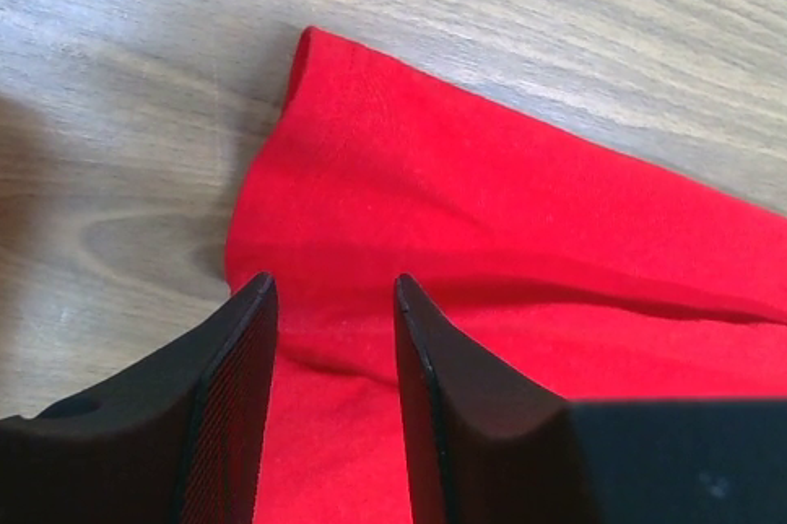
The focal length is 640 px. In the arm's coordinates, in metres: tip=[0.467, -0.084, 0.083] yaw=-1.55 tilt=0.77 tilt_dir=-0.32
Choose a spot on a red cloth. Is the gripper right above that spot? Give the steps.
Red cloth: pixel (620, 280)
Going straight down, the gripper lands at: (285, 241)
Error right in the image ≈ 0.128 m
Error up in the image ≈ -0.023 m
Image right, in the arm's axes = (cos(yaw), sin(yaw)) = (cos(-1.55), sin(-1.55)) = (0.021, -1.000)
Image up, in the arm's axes = (-sin(yaw), cos(yaw)) = (1.000, 0.021)
Move = error right × image right + error up × image up = 0.128 × (0.021, -1.000) + (-0.023) × (1.000, 0.021) = (-0.020, -0.128) m
Target = tip + move = (0.467, -0.084) + (-0.020, -0.128) = (0.447, -0.212) m
Length of the move = √((-0.020)² + (-0.128)²) = 0.130 m
Lined up (within 0.02 m)? 0.130 ≥ 0.02, so no
